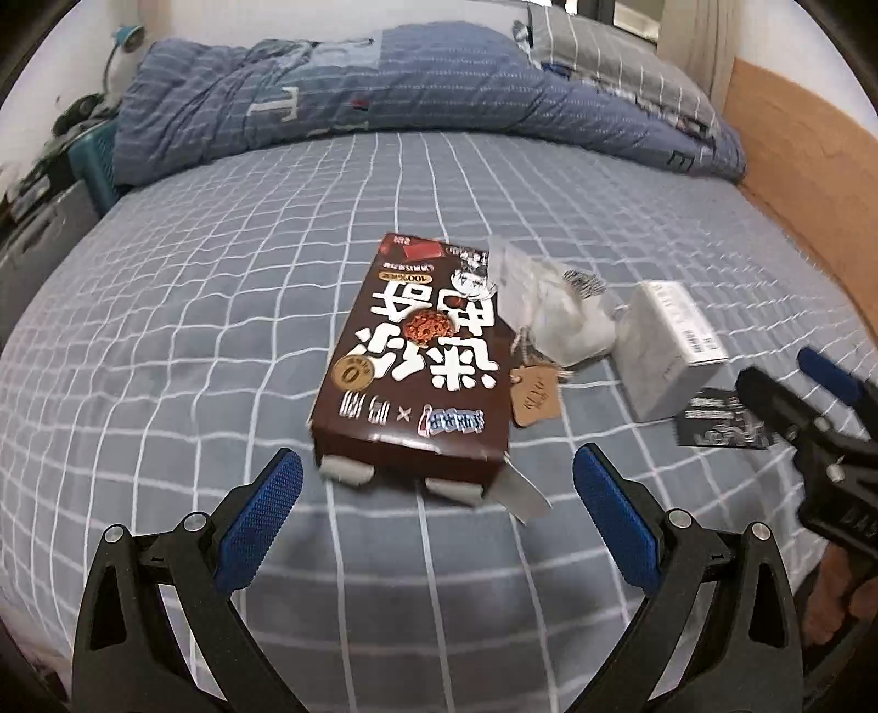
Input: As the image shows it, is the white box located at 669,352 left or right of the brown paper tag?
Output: right
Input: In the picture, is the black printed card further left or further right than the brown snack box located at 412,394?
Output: right
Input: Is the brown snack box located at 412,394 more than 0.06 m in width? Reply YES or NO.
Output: YES
